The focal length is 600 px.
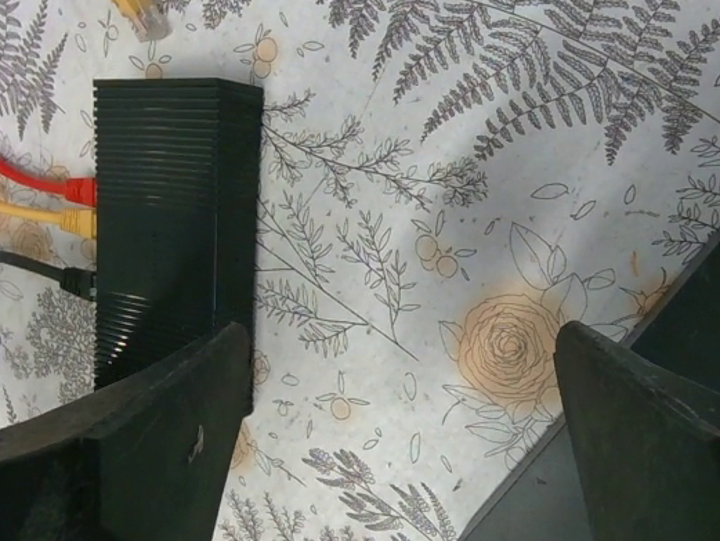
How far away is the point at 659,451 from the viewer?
8.5 cm

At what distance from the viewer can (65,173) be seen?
305 mm

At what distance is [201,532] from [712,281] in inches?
5.66

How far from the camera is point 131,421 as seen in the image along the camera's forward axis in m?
0.090

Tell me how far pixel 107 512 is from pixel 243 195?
17.6 centimetres

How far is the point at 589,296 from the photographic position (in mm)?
199

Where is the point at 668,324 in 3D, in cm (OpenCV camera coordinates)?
(8.9, 1.6, 16.6)

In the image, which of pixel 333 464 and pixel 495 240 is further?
pixel 333 464

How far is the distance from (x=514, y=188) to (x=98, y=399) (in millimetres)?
152

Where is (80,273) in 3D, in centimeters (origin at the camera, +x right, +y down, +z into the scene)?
(-12.8, 0.1, 28.5)

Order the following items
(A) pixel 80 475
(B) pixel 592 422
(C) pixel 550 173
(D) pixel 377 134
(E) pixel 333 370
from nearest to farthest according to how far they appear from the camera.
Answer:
(A) pixel 80 475 < (B) pixel 592 422 < (C) pixel 550 173 < (D) pixel 377 134 < (E) pixel 333 370

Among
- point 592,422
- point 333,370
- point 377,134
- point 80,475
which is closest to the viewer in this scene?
point 80,475

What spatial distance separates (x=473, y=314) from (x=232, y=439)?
0.356 ft

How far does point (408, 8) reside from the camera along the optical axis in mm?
217

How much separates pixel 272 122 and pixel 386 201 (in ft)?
0.198

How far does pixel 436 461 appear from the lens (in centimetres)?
23.2

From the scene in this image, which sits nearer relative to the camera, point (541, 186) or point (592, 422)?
point (592, 422)

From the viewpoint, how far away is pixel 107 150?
0.254 meters

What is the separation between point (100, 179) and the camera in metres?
0.258

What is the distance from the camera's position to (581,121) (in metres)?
0.195

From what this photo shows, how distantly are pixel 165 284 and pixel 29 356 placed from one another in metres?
0.135

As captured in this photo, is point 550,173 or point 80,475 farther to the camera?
point 550,173

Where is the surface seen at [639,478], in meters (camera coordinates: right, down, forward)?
(0.045, 0.033, 0.093)
